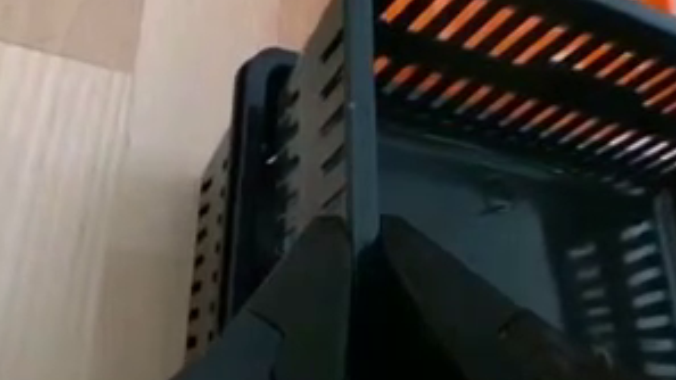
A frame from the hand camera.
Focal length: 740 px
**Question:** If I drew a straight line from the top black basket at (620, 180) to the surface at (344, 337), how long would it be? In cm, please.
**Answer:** Roughly 16 cm.

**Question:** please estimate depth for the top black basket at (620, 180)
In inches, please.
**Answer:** Around 8 in.

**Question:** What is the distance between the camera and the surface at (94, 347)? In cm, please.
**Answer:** Roughly 19 cm from the viewpoint.

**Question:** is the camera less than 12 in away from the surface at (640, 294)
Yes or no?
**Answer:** yes

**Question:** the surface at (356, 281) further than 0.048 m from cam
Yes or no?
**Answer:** yes

